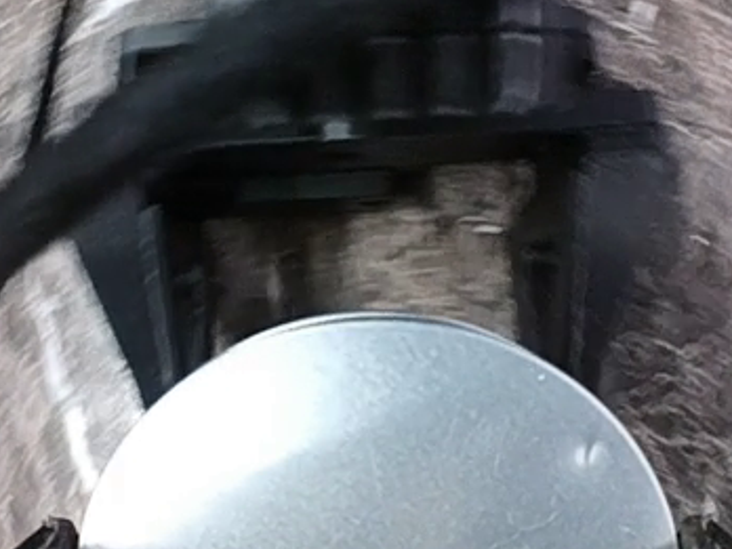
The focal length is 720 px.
Input: Give the depth of pixel (89, 451) relative to the camera.
[A] 7.7 in [B] 16.6 in [C] 36.0 in
Output: [A] 7.7 in
Input: Depth estimate for pixel (242, 299), please.
[A] 4.2 in [B] 7.9 in
Output: [B] 7.9 in
Input: At what distance from the camera does pixel (131, 320) appear?
[A] 5.3 in [B] 7.8 in [C] 2.4 in [D] 3.5 in
Output: [A] 5.3 in
Input: Find the distance between pixel (564, 224) and the camera.
[A] 1.3 in [B] 5.5 in [C] 3.4 in [D] 2.1 in
Output: [B] 5.5 in
